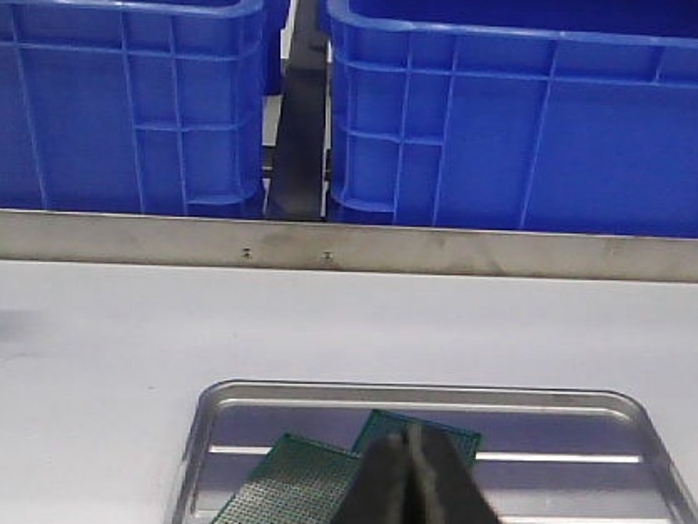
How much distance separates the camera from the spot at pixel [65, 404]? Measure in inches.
17.2 in

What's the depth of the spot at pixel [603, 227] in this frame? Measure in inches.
23.5 in

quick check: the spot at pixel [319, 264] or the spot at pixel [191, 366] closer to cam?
The spot at pixel [191, 366]

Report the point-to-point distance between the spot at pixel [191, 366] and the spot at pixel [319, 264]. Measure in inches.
5.8 in

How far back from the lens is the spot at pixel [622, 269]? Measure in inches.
23.6 in

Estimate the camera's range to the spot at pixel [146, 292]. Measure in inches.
21.6 in

